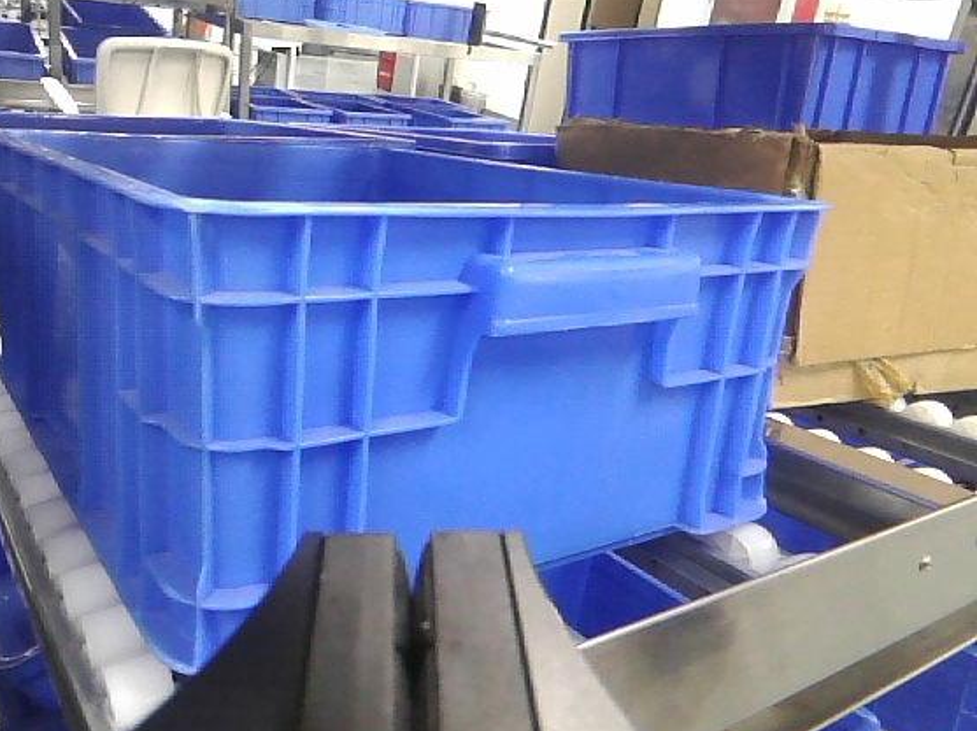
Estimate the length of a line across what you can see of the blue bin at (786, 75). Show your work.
True size: about 50.5 cm
Edge pixels: (571, 70), (943, 80)
Size in pixels = sqrt((943 - 571)^2 + (80 - 70)^2) = 372 px
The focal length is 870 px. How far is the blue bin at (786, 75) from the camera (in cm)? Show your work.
Distance = focal length * true size / size in pixels = 870 * 50.5 / 372 = 118.1 cm
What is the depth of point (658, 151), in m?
0.744
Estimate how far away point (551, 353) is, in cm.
34.4
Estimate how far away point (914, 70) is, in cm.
108.5
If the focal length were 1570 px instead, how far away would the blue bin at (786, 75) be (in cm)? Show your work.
Distance = focal length * true size / size in pixels = 1570 * 50.5 / 372 = 213.1 cm
